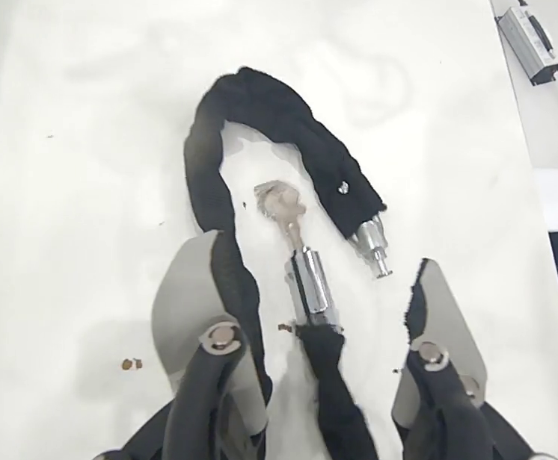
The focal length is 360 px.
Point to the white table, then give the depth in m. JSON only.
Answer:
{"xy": [59, 54], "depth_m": 0.235}

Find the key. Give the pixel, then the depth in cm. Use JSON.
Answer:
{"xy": [278, 202], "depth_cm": 22.1}

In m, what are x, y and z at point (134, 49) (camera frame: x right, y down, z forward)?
(-0.090, -0.112, 0.244)

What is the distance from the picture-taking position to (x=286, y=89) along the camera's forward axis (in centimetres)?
23.5

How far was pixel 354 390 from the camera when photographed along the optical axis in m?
0.19

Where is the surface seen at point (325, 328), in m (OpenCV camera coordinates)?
(0.025, 0.053, 0.189)

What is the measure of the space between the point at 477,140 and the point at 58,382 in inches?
12.27

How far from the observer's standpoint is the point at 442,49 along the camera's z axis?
29.3 cm

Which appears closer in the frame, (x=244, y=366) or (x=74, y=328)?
(x=244, y=366)

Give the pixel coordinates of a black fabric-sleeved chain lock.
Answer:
(275, 104)

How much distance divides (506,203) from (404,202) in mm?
88

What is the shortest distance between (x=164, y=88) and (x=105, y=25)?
0.189 ft

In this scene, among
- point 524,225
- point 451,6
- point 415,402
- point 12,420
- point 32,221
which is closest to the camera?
point 415,402

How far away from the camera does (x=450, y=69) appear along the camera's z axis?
287mm

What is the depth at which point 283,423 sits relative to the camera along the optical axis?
0.18 meters

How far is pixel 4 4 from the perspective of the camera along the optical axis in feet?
0.79

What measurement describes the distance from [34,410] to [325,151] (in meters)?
0.20

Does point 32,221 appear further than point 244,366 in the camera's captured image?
Yes

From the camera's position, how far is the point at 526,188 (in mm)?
261

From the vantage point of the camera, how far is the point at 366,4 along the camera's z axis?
29.3 centimetres
